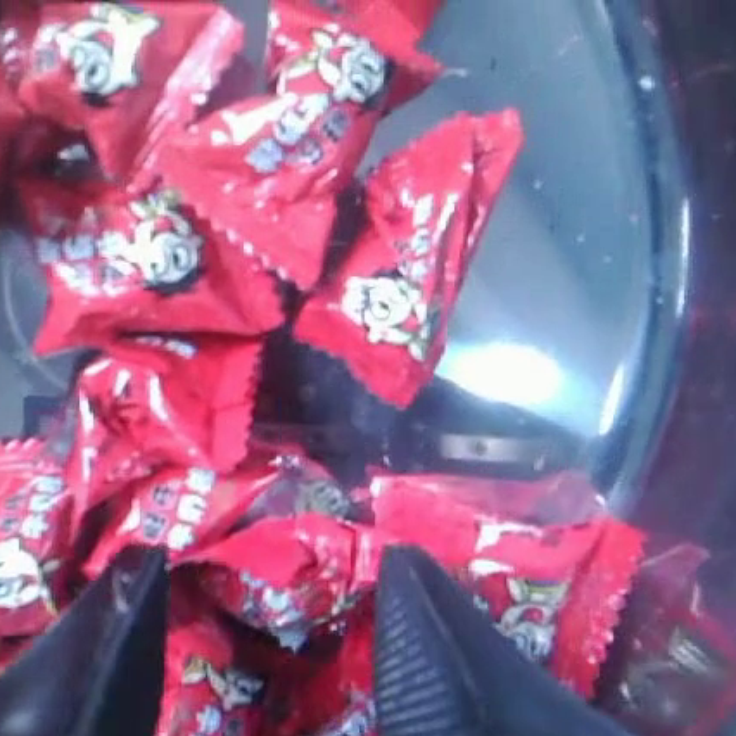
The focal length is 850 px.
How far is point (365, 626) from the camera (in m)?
0.140
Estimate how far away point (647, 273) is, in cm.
13.8
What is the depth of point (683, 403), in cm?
13.7
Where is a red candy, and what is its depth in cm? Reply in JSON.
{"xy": [282, 588], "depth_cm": 12.9}
